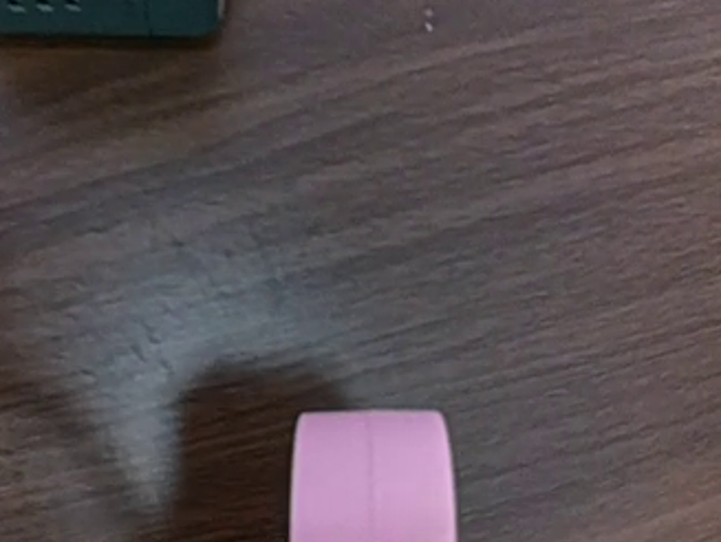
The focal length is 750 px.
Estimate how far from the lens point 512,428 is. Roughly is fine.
~155 mm
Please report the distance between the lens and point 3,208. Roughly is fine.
~147 mm
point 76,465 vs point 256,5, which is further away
Point 256,5
